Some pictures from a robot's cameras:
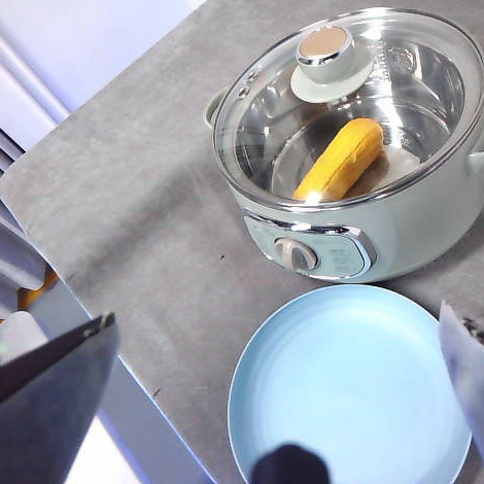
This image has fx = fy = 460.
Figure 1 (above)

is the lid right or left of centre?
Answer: right
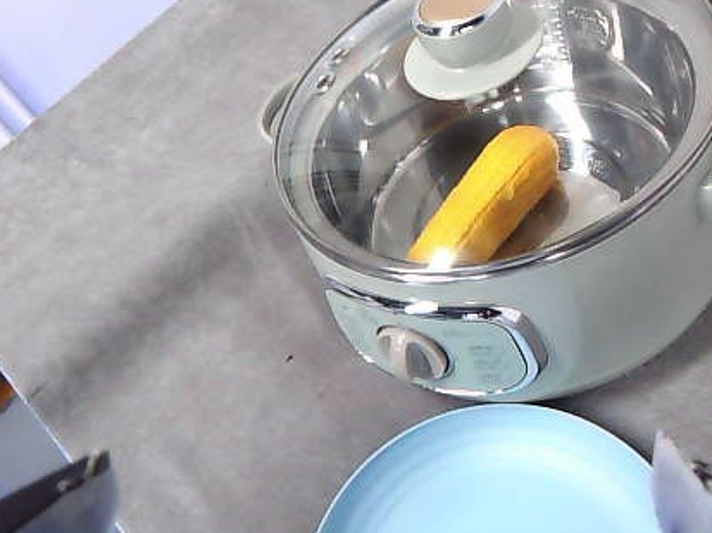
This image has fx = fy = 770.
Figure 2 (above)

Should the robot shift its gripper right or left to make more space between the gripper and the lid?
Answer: left
